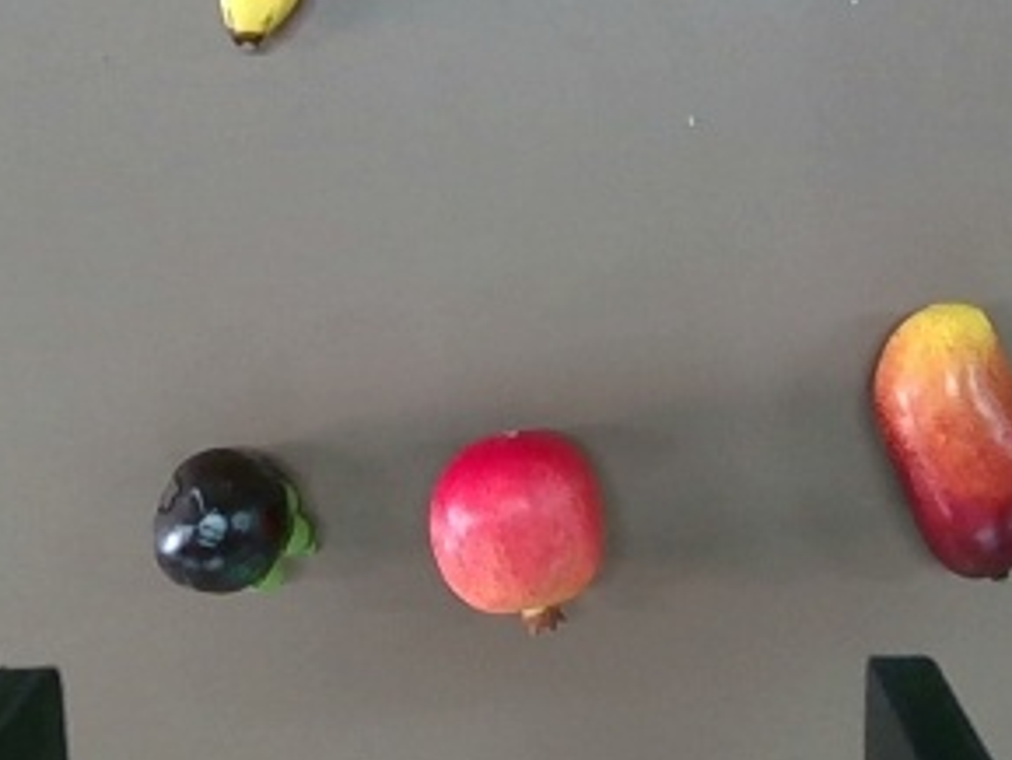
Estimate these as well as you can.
Q1. To get to the small dark fruit at 229,520, must the mango at 961,443 move right or left in the picture?
a) left
b) right
A1. a)

Q2. Is the small dark fruit at 229,520 narrow enough for the fingers, given they open to 0.04 m?
a) No
b) Yes
A2. a)

